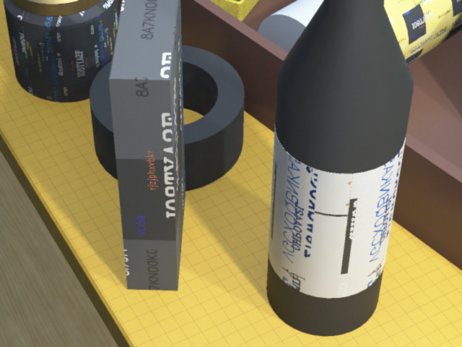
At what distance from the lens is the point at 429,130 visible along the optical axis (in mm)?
859

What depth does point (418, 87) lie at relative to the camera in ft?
2.937

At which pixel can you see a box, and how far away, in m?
[149, 140], 0.648 m

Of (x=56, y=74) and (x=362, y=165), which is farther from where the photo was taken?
(x=56, y=74)

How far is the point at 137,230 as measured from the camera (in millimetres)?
705

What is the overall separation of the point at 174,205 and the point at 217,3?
0.308 metres

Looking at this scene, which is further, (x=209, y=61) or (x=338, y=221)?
(x=209, y=61)

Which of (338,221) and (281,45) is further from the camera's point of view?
(281,45)

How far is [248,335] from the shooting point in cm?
72.2

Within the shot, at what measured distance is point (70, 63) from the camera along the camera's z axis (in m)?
0.847

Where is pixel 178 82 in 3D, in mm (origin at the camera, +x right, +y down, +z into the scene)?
(-33, -57, 693)

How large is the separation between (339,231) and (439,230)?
0.136 m

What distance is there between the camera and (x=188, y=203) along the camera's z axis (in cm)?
80.5

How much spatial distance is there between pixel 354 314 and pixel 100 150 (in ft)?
0.765

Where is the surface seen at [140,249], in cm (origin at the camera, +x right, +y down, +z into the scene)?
(-5.9, 5.0, 71.7)

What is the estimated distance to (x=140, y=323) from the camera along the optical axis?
72.7 cm

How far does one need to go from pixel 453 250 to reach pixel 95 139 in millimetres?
274

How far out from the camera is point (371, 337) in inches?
28.40
